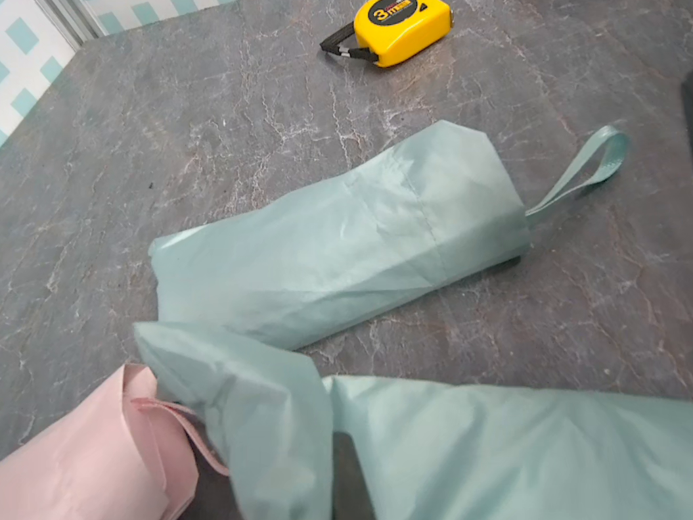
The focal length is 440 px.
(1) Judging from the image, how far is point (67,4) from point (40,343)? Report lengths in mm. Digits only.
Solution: 464
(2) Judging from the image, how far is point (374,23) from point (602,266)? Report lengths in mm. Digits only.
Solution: 208
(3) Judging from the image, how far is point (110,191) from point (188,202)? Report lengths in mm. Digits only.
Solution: 83
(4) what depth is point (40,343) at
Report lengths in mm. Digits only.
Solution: 260
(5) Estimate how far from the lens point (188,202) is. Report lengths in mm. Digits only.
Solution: 292
